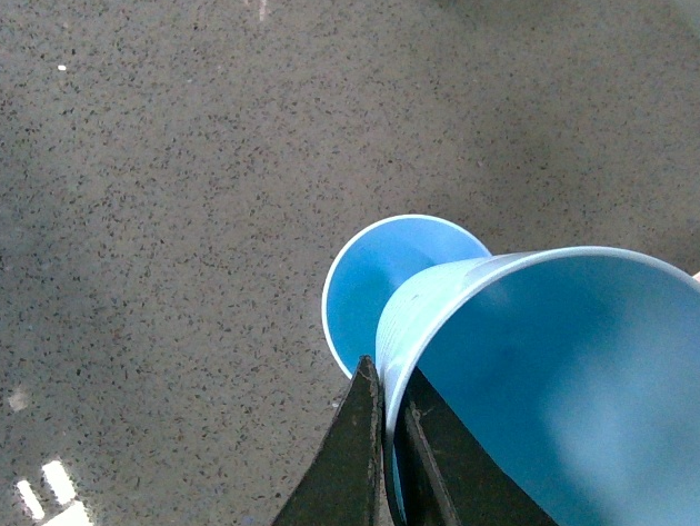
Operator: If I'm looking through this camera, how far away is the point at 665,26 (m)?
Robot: Around 0.335 metres
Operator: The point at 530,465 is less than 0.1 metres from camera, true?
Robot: No
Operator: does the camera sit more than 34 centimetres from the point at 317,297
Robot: No
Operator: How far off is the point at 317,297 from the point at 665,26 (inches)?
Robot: Around 13.2 inches
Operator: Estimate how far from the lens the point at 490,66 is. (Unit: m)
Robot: Around 0.301 metres
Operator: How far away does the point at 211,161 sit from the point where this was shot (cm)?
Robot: Around 25.5 centimetres
